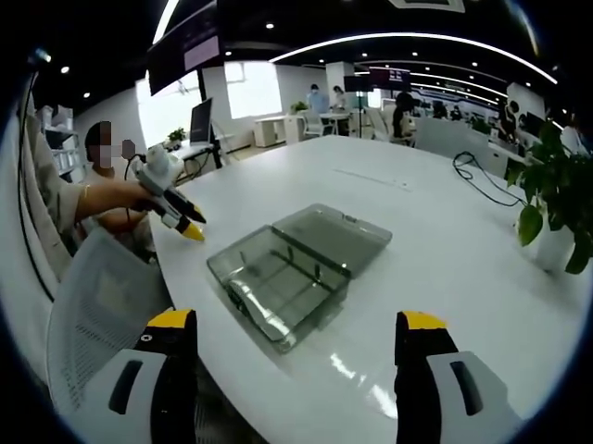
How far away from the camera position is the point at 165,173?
272mm

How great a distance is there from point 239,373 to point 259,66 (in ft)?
19.752

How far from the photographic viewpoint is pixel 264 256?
0.318 m

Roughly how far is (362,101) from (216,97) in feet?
11.224

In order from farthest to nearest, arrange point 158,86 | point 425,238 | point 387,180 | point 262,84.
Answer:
point 262,84 > point 158,86 > point 387,180 > point 425,238

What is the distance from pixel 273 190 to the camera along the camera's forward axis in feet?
1.768

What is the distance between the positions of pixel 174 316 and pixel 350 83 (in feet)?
13.437

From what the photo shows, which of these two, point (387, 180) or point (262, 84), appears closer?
point (387, 180)

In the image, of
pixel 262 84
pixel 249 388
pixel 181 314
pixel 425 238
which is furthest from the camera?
pixel 262 84

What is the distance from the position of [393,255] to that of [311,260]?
0.137 meters

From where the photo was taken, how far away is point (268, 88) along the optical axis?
440.6 centimetres

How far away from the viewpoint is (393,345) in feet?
0.560

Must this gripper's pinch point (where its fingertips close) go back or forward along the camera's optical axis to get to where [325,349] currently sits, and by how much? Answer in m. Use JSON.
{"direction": "forward", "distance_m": 0.058}

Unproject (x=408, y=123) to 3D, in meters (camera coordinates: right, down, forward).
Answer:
(1.200, -1.116, 1.658)

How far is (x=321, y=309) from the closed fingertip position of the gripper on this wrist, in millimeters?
71

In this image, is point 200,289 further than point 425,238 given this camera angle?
No

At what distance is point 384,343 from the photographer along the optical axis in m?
0.175

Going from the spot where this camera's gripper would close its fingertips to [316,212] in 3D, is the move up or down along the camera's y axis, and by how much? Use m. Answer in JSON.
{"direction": "up", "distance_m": 0.088}

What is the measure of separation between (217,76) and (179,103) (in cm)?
122.1

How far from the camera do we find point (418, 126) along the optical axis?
2.845ft

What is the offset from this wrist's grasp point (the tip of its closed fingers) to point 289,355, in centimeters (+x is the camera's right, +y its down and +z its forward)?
(-1.2, 8.0, 5.5)

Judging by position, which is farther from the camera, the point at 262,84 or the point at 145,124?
the point at 262,84

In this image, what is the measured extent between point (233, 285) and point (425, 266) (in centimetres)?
29.8

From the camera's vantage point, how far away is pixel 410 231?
0.327 metres

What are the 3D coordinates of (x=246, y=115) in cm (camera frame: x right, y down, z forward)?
(-132.8, -290.0, 439.1)

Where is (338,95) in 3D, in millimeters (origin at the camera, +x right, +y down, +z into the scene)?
(902, -2844, 3506)

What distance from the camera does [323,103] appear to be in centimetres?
389.0
